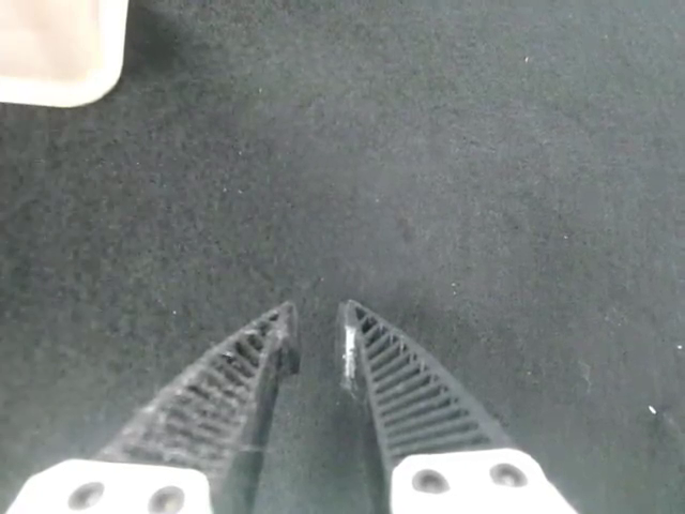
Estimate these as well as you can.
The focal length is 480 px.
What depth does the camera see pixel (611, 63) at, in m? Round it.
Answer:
0.22
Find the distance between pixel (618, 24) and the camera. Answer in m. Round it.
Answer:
0.23
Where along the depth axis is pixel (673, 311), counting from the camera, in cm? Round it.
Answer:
19
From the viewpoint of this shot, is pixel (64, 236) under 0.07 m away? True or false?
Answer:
false
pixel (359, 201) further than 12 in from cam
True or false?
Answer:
false
